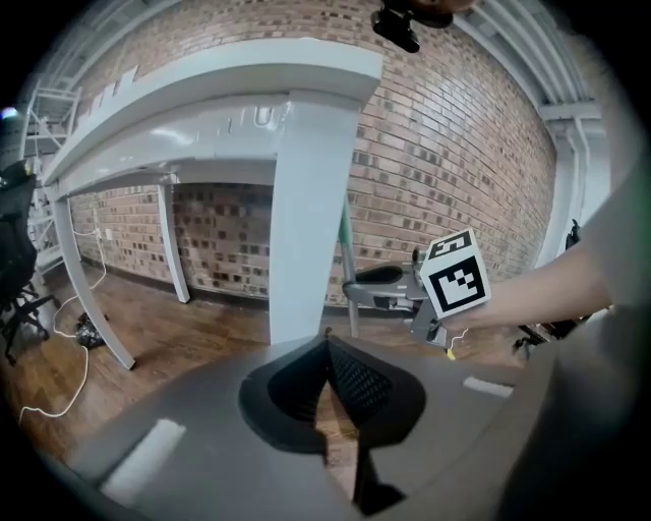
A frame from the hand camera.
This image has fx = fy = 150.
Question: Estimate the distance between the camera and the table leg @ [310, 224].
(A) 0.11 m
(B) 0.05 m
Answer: A

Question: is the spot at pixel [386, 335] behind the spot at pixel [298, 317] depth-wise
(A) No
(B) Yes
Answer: B

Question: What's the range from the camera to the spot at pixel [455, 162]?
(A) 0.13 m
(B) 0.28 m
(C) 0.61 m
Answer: C

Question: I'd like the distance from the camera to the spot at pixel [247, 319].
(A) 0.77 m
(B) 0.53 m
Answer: A

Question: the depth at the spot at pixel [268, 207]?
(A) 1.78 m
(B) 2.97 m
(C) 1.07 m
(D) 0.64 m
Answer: D

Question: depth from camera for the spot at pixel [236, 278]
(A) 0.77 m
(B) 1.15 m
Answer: A

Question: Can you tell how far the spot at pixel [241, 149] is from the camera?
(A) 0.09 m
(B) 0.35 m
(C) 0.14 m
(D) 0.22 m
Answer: A

